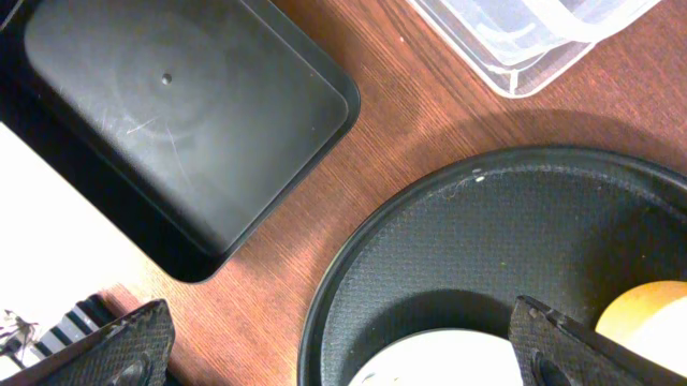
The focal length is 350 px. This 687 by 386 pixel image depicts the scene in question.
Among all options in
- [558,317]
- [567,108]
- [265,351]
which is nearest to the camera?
[558,317]

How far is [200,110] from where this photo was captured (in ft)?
0.890

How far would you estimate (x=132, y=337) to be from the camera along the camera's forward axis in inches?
3.04

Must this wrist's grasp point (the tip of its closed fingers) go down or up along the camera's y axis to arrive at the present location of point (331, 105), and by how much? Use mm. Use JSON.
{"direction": "up", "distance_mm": 101}

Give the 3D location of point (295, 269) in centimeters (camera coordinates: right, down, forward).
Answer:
(-4.0, 6.1, 28.4)

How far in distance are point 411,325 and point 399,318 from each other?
11 millimetres

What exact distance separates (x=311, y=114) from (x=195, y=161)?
0.328 feet

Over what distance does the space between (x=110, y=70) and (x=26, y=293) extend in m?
0.209

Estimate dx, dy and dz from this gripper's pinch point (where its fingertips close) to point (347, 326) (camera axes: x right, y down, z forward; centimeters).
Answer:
(0.3, 7.4, 18.9)

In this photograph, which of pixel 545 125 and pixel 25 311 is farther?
pixel 25 311

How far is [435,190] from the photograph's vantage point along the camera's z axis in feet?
0.864

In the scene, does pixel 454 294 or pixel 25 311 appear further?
pixel 25 311

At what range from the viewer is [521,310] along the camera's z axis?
0.090 metres

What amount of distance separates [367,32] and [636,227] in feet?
0.817

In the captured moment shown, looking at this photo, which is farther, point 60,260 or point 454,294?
point 60,260

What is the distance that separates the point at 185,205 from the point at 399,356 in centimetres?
20.8

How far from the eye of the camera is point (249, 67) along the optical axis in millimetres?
265

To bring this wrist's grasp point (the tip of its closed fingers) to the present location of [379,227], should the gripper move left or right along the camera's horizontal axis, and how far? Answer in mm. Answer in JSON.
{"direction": "right", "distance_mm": 28}

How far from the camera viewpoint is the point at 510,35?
0.246 metres

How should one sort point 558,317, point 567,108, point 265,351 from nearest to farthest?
point 558,317, point 567,108, point 265,351

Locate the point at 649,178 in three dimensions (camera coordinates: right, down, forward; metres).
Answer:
(0.219, -0.011, 0.248)

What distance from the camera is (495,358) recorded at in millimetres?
271

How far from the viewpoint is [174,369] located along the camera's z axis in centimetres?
30.2

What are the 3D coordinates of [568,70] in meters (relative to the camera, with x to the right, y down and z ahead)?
(0.164, -0.091, 0.253)

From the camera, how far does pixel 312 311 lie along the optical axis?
277 mm

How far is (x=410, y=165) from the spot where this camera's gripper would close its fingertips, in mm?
189

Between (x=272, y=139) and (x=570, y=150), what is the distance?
0.719ft
